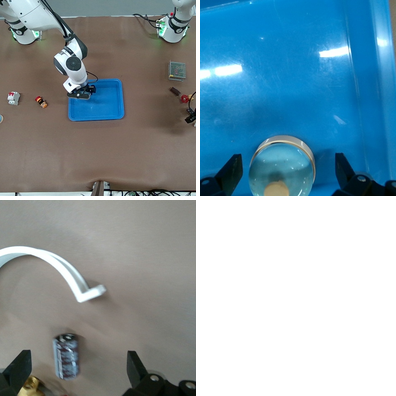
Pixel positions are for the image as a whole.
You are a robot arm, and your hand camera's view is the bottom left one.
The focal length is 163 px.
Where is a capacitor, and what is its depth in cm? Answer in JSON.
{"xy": [66, 357], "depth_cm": 18.7}
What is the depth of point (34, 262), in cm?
20.1
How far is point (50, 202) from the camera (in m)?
0.183
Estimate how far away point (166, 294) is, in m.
0.173
